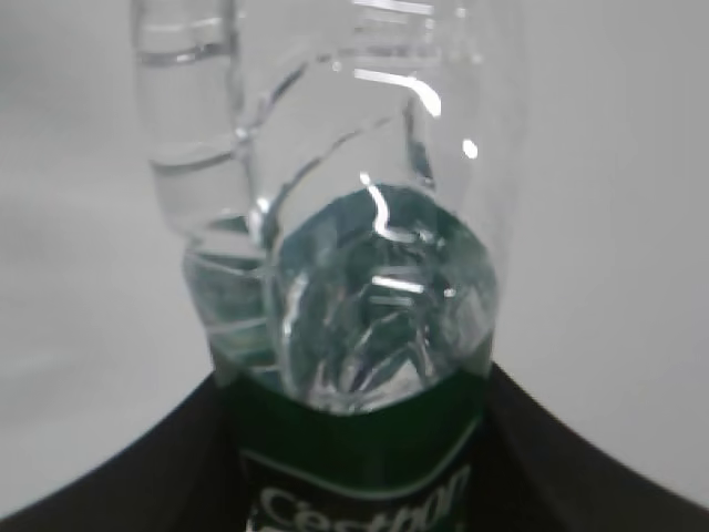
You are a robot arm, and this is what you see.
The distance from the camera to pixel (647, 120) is 17.1 inches.
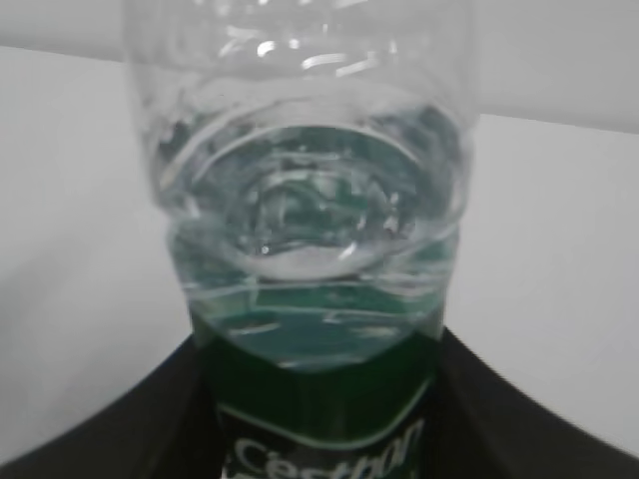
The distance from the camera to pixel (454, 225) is 13.9 inches.
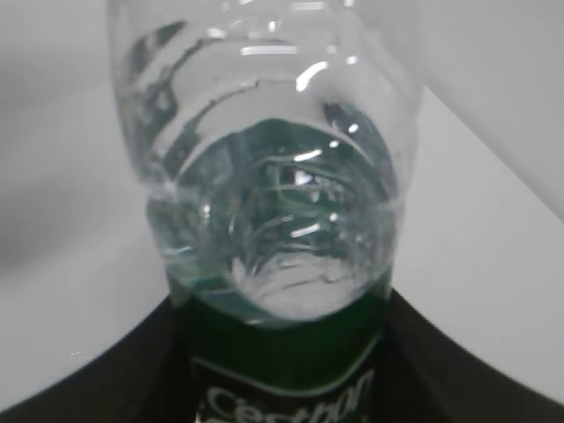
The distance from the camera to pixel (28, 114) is 10.7 inches.
